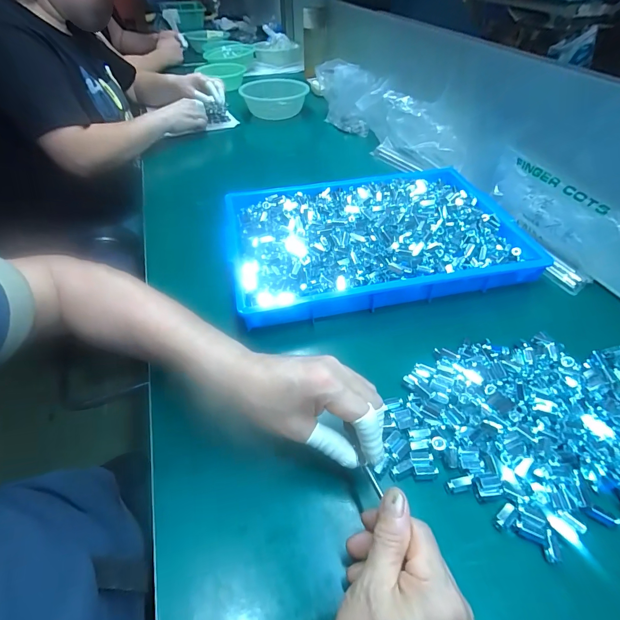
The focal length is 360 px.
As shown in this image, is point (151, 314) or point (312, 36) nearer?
point (151, 314)

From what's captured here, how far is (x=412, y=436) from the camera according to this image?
13.72 inches

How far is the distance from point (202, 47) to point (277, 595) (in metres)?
1.789

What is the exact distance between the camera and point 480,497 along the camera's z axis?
313mm

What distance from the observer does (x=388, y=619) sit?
20.5 centimetres

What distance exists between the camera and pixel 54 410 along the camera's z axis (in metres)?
1.168

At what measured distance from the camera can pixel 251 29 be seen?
1704mm

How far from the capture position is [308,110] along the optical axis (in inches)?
39.90

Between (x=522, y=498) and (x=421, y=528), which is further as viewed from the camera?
(x=522, y=498)

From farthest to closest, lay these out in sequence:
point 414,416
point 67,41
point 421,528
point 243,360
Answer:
point 67,41 → point 414,416 → point 243,360 → point 421,528

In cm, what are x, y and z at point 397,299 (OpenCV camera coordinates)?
(11.8, -1.4, 47.8)

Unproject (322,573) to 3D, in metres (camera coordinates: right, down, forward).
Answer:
(0.010, 0.205, 0.278)

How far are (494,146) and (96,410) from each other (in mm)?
1326

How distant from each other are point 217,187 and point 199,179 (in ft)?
0.175

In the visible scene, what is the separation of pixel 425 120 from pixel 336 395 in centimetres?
65.6

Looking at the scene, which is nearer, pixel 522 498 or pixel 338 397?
pixel 338 397

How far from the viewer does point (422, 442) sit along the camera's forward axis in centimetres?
34.2

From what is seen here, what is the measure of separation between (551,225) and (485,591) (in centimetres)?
46.3

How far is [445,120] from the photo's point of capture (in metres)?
0.671

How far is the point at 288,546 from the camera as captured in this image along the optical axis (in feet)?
0.954

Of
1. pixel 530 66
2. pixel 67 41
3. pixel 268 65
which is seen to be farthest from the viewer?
pixel 268 65

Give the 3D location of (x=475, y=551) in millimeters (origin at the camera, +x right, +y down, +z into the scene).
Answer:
(135, 197, 290)

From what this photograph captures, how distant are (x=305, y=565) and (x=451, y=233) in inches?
16.83
